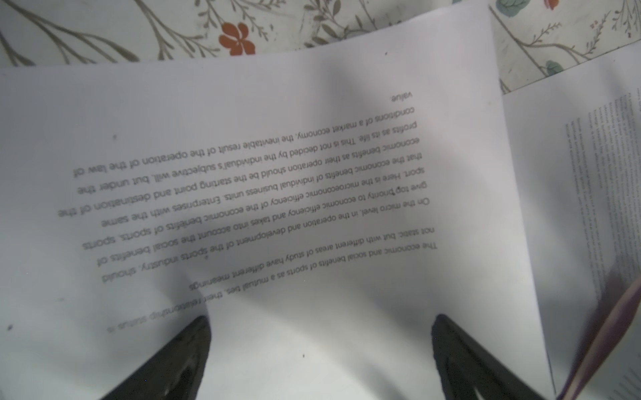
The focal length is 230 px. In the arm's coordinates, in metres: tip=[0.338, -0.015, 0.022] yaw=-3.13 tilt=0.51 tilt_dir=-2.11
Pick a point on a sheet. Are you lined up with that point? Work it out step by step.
Sheet: at (288, 195)
Spot straight below the gripper: (310, 313)
Offset right in the picture ~ -0.010 m
Offset up in the picture ~ 0.052 m
Picture right, in the arm's axes = (cos(yaw), sin(yaw)) = (cos(-3.13), sin(-3.13)) = (-1.000, -0.012)
Picture up, in the arm's axes = (-sin(yaw), cos(yaw)) = (0.012, -1.000)
Move = offset right * picture right + offset up * picture up = -0.010 * (-1.000, -0.012) + 0.052 * (0.012, -1.000) = (0.011, -0.052) m
New position = tip + move = (0.338, -0.015) + (0.011, -0.052) = (0.349, -0.067) m
Distance to move = sqrt(0.011**2 + (-0.052)**2) = 0.053 m
Lined up (within 0.02 m)? 0.053 >= 0.02, so no
